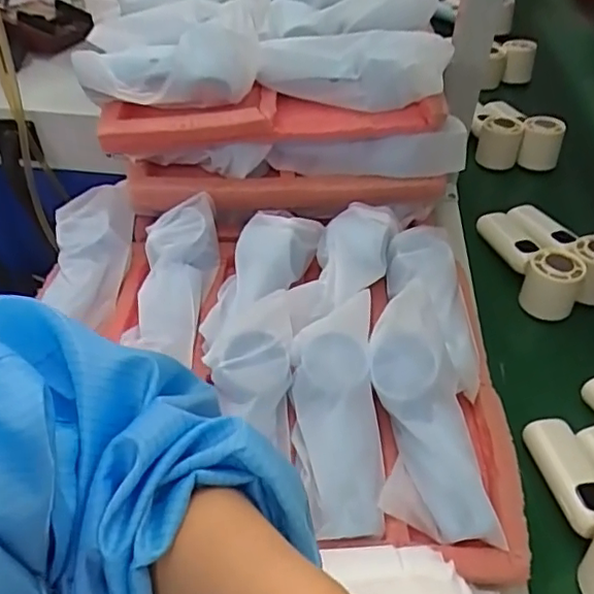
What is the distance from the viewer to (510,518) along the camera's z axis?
1.449ft

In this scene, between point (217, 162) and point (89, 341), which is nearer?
point (89, 341)

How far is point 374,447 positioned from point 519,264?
12.21 inches

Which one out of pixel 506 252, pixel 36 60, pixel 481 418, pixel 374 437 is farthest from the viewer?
pixel 36 60

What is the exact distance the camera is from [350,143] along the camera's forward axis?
0.595 m

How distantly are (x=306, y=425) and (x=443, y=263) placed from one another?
213 mm

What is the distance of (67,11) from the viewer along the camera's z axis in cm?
106.4

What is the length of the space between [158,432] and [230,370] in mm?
167

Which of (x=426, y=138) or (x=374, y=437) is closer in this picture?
(x=374, y=437)

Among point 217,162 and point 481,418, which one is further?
point 217,162

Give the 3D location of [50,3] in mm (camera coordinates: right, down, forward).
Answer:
(-456, -542, 1104)

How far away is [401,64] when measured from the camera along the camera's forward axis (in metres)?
0.534

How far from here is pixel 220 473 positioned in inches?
12.13

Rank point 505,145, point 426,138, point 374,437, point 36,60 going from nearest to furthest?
1. point 374,437
2. point 426,138
3. point 505,145
4. point 36,60

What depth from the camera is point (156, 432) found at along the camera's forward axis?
0.299 meters

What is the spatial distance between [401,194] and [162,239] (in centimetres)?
25.1

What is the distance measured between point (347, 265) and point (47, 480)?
36.8cm

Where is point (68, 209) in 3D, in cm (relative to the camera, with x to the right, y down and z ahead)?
(-23.7, -9.0, 62.0)

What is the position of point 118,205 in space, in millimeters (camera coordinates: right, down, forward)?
(-183, -94, 613)

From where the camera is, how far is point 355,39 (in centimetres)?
57.5

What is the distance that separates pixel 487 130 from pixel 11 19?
802 millimetres

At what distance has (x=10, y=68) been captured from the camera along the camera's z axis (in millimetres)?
875

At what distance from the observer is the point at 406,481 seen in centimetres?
46.0
